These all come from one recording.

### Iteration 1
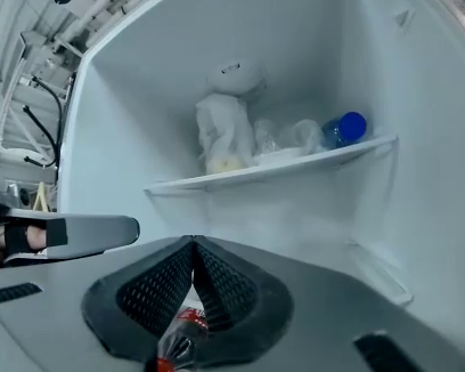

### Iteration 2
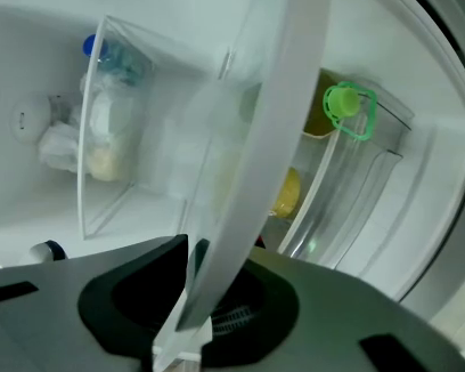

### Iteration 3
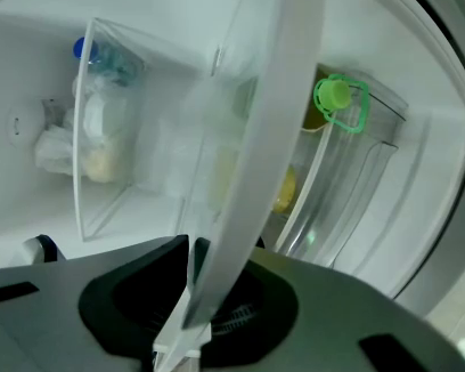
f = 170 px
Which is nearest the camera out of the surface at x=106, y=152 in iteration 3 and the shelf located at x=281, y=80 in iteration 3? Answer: The shelf located at x=281, y=80 in iteration 3
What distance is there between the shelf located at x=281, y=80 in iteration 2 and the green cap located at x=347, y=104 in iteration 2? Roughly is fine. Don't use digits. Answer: One hundred sixty-six millimetres
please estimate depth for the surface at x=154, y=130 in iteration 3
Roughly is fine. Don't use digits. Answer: Four hundred fifty-six millimetres
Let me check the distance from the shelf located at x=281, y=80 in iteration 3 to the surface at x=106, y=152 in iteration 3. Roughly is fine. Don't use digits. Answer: Three hundred ninety-nine millimetres
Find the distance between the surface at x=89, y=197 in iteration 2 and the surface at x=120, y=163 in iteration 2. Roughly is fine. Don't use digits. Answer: One hundred forty-eight millimetres
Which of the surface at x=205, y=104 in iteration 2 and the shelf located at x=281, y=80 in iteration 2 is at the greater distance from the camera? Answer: The surface at x=205, y=104 in iteration 2
